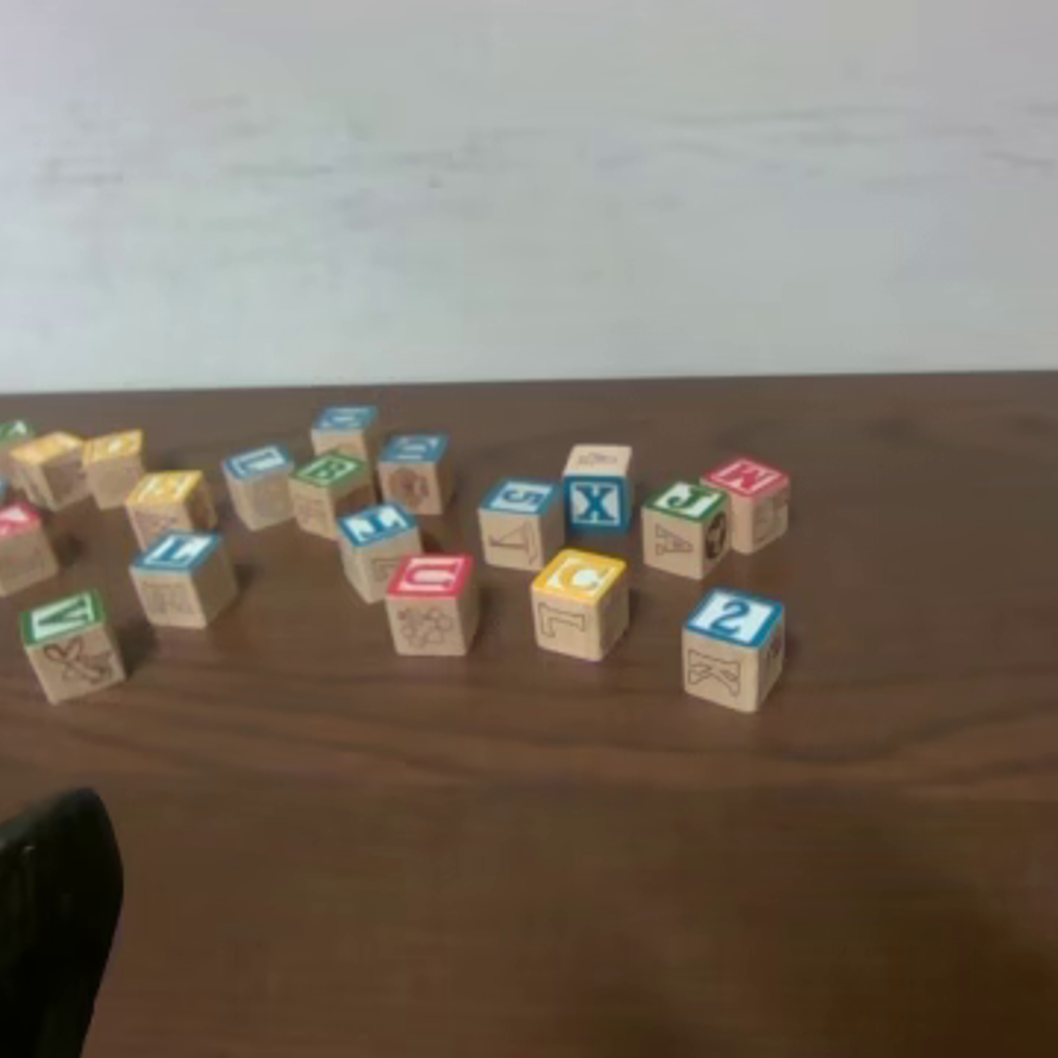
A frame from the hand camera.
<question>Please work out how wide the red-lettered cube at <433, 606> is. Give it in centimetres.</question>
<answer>Around 3.5 centimetres</answer>
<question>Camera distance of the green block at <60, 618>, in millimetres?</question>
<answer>Around 378 millimetres</answer>
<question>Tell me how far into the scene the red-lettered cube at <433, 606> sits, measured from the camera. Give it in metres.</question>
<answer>Around 0.375 metres</answer>
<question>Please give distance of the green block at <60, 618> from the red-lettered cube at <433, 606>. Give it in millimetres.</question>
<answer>Around 150 millimetres</answer>
